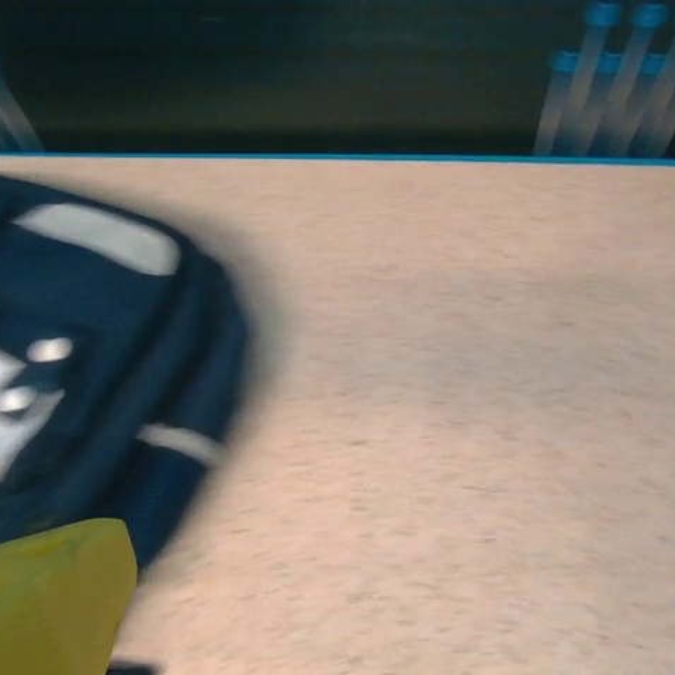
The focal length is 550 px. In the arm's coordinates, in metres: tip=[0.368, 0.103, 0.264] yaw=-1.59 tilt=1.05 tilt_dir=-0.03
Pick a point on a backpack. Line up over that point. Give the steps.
Backpack: pixel (73, 381)
Spot straight below the gripper: (399, 660)
Error right in the image ≈ -0.184 m
Error up in the image ≈ 0.133 m
Image right, in the arm's axes = (cos(yaw), sin(yaw)) = (cos(-1.59), sin(-1.59)) = (-0.019, -1.000)
Image up, in the arm's axes = (-sin(yaw), cos(yaw)) = (1.000, -0.019)
Move = error right × image right + error up × image up = -0.184 × (-0.019, -1.000) + 0.133 × (1.000, -0.019) = (0.136, 0.181) m
New position = tip + move = (0.368, 0.103) + (0.136, 0.181) = (0.504, 0.284) m
Distance to move = √(0.136² + 0.181²) = 0.226 m
Lined up already (within 0.02 m)? 0.226 ≥ 0.02, so no
